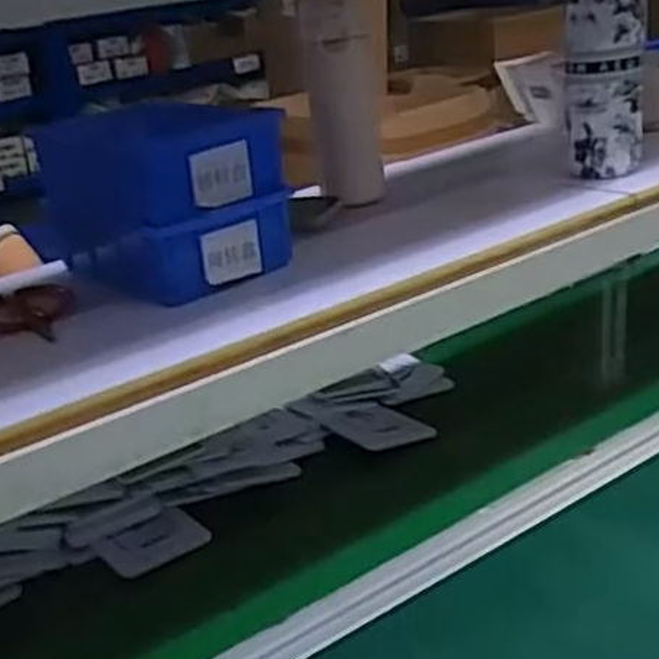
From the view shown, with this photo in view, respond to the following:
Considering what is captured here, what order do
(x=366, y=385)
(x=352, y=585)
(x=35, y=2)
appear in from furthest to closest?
(x=366, y=385)
(x=352, y=585)
(x=35, y=2)

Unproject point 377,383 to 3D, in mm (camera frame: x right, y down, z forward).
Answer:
(51, 59, 1019)

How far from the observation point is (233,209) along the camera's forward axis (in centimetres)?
69.1

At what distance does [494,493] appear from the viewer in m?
0.824

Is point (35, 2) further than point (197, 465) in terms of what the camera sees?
No

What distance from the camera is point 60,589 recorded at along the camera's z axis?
0.746 m

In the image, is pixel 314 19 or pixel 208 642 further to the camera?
pixel 314 19

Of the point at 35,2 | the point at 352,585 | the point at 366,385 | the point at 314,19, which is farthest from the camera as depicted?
the point at 366,385

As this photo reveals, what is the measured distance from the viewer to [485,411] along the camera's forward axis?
0.972 metres

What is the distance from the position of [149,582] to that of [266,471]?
16.3 cm

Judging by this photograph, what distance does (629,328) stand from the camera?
1.373 metres

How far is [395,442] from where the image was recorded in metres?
0.907

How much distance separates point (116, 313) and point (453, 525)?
13.01 inches

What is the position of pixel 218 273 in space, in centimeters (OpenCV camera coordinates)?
(-8.3, -4.1, 69.3)

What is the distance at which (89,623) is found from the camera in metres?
0.712

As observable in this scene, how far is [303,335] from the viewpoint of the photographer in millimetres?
649

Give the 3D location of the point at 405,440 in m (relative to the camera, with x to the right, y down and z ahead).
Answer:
(0.073, 0.108, 0.915)

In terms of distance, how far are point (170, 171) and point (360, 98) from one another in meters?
0.268

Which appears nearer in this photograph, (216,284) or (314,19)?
(216,284)

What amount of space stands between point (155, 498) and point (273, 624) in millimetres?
195

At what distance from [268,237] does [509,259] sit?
0.193 metres

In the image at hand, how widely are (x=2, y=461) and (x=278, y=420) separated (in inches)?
16.40

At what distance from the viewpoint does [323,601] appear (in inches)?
28.02
